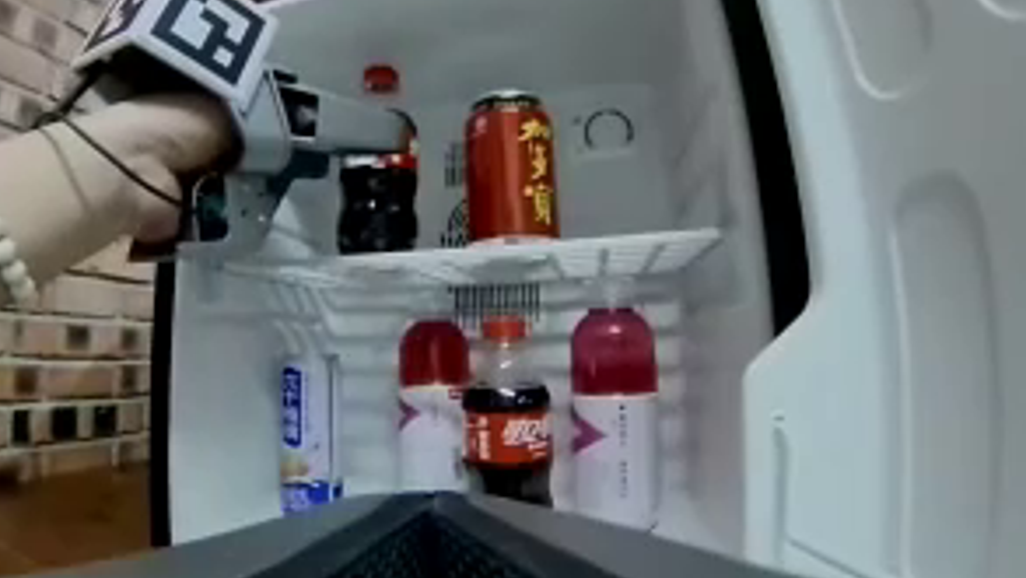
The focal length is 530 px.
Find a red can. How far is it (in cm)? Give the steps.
Position in the image: (505, 131)
Endpoints: (513, 92), (513, 239)
Size in pixels = 239 - 92 = 147 px
True size ≈ 10.6 cm
Distance from the camera = focal length × true size / size in pixels = 530 × 10.6 / 147 = 38.2 cm
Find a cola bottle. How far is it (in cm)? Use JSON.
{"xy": [505, 404], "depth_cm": 32.4}
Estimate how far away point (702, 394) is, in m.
0.339
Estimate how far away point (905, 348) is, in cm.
15.1
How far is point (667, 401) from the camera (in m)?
0.387
